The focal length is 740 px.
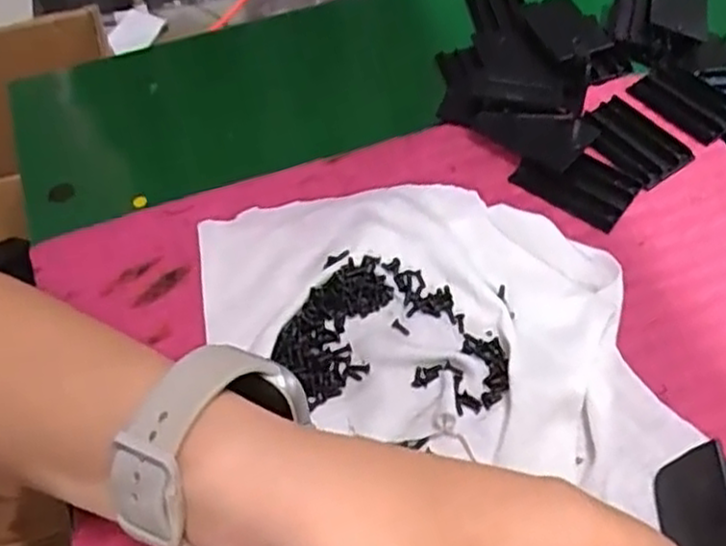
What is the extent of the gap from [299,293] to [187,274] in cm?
5.5

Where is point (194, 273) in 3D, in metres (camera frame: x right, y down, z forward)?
(-0.073, 0.000, 0.332)

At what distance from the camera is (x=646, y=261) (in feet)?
1.055

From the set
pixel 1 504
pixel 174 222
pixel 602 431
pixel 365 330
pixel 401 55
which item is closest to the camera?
pixel 602 431

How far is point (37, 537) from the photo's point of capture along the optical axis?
802mm

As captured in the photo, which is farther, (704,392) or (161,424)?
(704,392)

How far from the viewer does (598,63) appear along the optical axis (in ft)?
1.281

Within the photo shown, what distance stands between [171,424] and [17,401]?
6.5 cm

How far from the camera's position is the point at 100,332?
0.263 meters

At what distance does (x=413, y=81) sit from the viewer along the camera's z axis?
0.604m

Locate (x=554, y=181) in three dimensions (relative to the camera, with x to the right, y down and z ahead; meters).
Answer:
(0.091, -0.043, 0.343)

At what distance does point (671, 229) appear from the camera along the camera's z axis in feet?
1.078

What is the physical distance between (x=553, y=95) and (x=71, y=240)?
243 mm

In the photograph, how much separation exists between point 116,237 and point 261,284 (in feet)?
0.252

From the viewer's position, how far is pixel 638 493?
26.4 centimetres

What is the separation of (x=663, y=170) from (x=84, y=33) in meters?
0.745

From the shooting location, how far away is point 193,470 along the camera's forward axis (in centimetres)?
20.9

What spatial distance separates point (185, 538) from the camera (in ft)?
0.725

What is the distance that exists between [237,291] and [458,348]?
96 mm

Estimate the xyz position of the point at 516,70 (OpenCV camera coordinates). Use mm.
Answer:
(82, -108, 382)

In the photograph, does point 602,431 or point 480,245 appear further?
point 480,245

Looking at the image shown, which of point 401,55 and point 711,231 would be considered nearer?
point 711,231

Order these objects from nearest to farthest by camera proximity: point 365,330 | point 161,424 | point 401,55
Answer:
point 161,424, point 365,330, point 401,55
